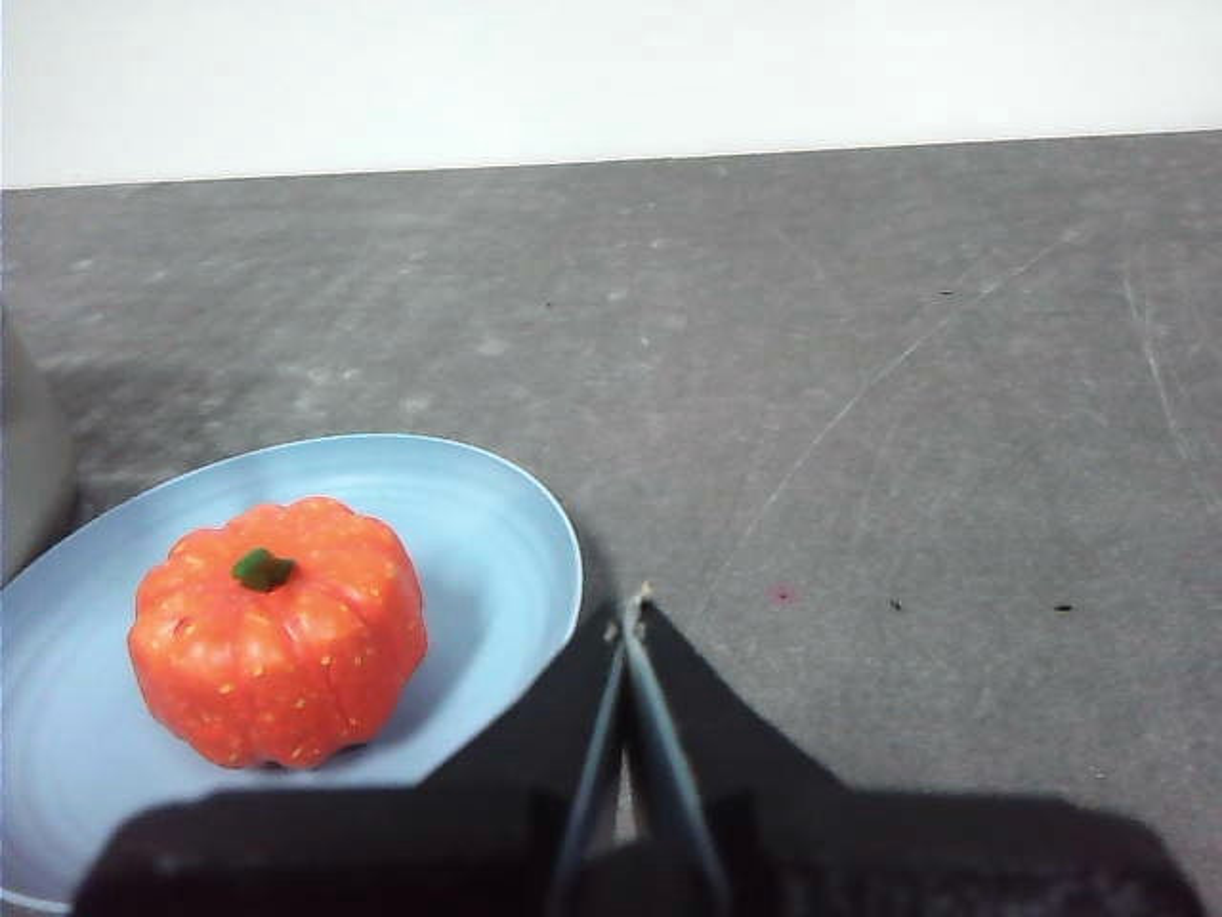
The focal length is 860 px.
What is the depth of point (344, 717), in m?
0.238
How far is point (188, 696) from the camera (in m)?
0.225
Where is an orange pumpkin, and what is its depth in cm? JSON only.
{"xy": [277, 640], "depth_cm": 22.5}
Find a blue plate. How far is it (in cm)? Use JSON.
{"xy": [489, 539], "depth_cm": 32.7}
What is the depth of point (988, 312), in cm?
45.3
